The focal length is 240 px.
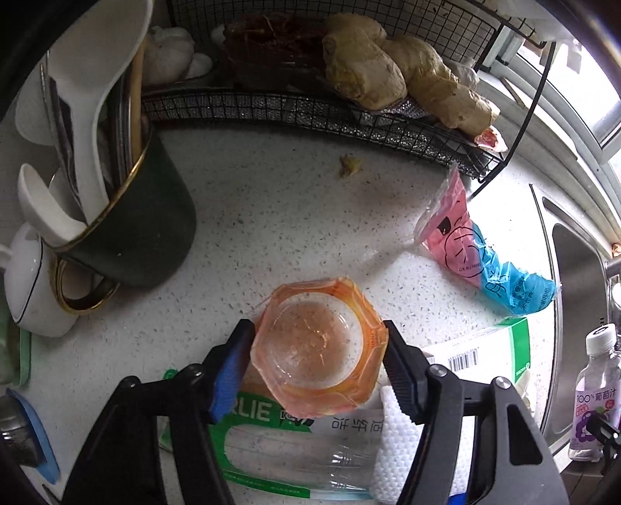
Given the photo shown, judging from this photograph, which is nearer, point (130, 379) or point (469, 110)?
point (130, 379)

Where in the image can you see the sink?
(574, 272)

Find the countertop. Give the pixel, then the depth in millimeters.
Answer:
(271, 217), 168 millimeters

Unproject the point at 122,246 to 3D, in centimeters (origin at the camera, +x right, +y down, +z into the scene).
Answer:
(-9.3, -0.7, 8.7)

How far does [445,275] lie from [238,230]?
0.530 ft

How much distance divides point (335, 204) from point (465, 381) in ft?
0.478

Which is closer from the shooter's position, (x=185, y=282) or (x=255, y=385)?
(x=255, y=385)

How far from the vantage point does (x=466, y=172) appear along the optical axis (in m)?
0.178

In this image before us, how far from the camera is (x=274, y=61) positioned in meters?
0.136

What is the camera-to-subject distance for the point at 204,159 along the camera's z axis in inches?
7.05

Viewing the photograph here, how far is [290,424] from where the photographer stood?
11.5 centimetres

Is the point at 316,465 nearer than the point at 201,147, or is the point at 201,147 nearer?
the point at 316,465

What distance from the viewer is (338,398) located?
9.1 centimetres

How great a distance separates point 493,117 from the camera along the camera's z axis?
4.83 inches

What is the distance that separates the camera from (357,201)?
18.0 cm

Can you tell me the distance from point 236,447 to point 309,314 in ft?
0.362

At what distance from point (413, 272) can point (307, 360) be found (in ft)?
0.361

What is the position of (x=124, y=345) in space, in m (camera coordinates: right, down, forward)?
(-0.140, 0.062, 0.125)

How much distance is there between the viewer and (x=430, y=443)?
0.042 metres
